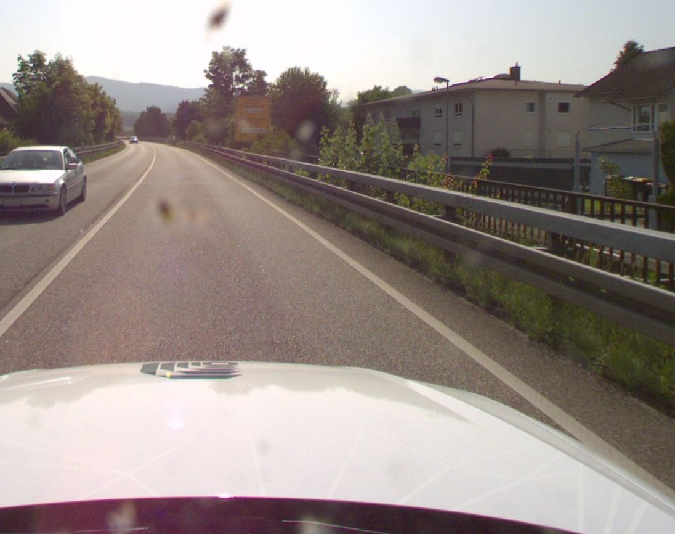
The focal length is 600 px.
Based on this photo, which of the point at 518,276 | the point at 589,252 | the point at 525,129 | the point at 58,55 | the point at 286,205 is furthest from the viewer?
the point at 525,129

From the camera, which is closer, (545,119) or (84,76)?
(84,76)

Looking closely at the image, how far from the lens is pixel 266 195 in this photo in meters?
16.1

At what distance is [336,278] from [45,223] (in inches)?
246

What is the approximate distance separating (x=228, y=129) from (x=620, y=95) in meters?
25.2

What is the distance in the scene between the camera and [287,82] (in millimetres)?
68709

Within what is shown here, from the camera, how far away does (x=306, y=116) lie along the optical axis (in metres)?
66.8

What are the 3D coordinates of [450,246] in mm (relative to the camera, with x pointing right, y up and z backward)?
(1079, 234, -6646)

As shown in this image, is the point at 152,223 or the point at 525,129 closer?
the point at 152,223

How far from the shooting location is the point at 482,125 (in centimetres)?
5489

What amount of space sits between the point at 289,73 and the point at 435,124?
18.8 meters

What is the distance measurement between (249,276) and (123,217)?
534 cm

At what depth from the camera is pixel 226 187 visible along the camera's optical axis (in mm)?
18309

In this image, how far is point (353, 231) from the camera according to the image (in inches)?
390

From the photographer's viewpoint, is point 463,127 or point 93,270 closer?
point 93,270

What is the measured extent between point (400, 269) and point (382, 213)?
1.49 metres

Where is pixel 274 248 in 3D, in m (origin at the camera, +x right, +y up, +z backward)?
(-0.88, 0.23, -8.43)

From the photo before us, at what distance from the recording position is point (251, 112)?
38378 millimetres

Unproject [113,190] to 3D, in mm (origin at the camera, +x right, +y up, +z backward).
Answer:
(-6495, 2030, -16645)

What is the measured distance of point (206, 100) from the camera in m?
63.0

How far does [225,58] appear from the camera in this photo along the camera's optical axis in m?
53.5

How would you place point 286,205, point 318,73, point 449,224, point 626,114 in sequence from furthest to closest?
point 318,73 > point 626,114 > point 286,205 > point 449,224

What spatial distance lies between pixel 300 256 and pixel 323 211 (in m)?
3.91
